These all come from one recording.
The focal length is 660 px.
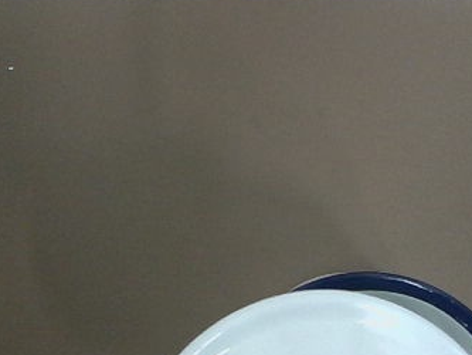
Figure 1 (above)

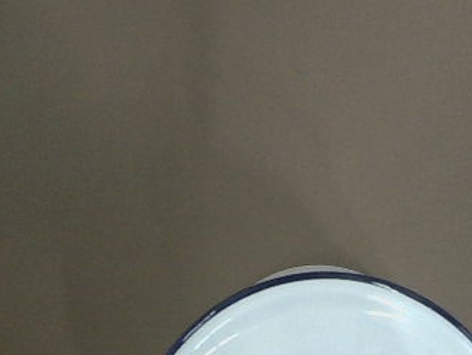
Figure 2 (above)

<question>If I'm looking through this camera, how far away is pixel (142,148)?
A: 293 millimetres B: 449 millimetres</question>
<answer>A</answer>
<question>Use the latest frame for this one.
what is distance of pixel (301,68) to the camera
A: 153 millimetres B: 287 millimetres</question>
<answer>B</answer>
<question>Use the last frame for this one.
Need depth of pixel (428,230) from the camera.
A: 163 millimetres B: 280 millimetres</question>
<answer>B</answer>
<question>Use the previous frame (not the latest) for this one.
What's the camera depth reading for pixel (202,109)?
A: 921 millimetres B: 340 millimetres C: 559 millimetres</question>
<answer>B</answer>
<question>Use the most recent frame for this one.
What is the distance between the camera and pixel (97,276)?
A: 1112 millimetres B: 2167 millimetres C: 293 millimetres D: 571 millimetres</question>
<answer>C</answer>
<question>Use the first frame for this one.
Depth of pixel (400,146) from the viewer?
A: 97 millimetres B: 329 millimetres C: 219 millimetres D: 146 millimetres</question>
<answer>B</answer>
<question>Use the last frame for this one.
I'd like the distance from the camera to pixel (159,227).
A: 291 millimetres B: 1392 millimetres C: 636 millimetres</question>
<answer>A</answer>
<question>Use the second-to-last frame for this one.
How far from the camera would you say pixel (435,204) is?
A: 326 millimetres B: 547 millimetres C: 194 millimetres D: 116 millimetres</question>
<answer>A</answer>
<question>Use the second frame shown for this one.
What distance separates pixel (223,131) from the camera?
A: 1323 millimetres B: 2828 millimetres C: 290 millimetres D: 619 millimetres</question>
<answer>C</answer>
